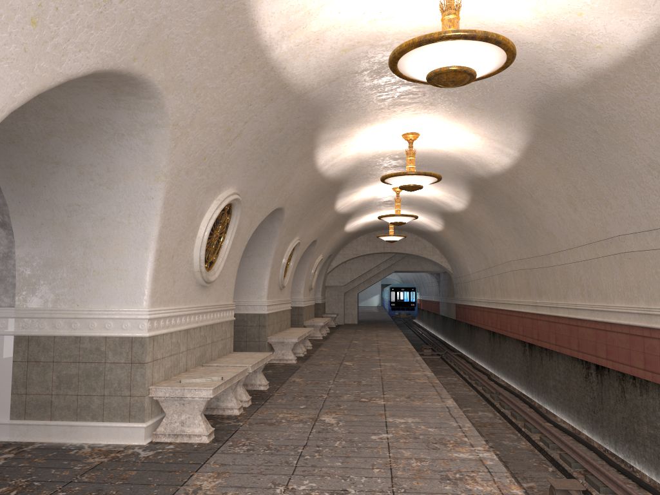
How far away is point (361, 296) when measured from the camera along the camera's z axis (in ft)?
201

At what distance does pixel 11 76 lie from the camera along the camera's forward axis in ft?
9.34

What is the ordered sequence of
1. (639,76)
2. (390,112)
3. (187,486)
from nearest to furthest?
(187,486)
(639,76)
(390,112)

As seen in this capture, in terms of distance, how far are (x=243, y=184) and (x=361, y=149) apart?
3.27m

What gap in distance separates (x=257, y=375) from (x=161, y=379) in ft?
8.88

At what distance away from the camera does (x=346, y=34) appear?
5455 millimetres

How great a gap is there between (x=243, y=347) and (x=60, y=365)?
6032mm

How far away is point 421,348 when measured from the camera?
24.3 metres

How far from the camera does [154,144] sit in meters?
4.79

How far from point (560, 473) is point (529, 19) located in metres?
6.11

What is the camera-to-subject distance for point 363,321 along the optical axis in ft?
90.6

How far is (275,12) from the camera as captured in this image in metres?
4.52

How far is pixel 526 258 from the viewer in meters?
12.4

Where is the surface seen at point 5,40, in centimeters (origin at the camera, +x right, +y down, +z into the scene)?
(-153, -98, 270)

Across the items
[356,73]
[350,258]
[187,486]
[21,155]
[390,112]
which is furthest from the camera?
[350,258]

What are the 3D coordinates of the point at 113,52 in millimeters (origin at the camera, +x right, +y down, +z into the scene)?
(-1312, -1183, 3469)

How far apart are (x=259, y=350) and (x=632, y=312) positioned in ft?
21.6

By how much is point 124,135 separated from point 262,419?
3.34 m

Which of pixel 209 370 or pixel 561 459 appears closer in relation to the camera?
pixel 209 370

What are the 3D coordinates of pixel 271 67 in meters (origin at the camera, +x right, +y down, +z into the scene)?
(-0.54, -1.68, 5.32)

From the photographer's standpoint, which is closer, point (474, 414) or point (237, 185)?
point (237, 185)

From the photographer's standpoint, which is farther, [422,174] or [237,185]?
[422,174]

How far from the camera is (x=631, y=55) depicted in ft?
16.7
